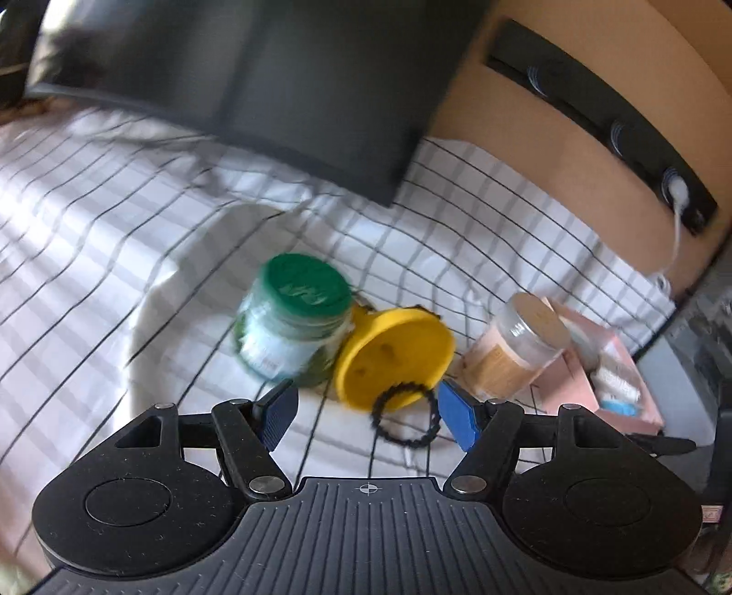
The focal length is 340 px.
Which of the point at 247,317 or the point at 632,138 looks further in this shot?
the point at 632,138

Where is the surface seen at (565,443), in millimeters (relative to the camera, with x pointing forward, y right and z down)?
(67, 47, 34)

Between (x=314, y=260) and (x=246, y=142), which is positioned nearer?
(x=314, y=260)

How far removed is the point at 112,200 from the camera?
26.5cm

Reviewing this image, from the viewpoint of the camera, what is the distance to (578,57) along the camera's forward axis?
1.072 feet

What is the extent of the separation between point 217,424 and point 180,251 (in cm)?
23.3

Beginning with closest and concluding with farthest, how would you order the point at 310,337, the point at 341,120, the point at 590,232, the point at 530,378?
the point at 310,337, the point at 530,378, the point at 341,120, the point at 590,232

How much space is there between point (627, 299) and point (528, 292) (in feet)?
0.680

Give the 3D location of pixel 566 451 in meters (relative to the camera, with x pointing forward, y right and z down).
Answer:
(0.064, 0.046, 0.034)

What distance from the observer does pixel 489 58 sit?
36.8 cm

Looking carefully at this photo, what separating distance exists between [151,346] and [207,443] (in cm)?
18.0

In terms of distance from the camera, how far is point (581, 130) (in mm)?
389

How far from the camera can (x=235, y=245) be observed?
1.080 feet

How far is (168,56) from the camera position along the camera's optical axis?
0.304 meters

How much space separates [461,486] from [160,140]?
0.522m

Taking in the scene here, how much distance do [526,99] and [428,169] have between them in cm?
18.7

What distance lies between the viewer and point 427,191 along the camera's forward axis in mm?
458

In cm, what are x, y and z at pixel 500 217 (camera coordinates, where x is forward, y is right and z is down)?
(47.7, 19.8, -12.7)

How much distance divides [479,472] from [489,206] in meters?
0.476

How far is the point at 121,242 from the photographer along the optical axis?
0.244 meters

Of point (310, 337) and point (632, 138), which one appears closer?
point (310, 337)

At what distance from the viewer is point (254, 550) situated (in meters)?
0.041

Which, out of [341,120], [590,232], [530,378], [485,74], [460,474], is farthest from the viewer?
[590,232]
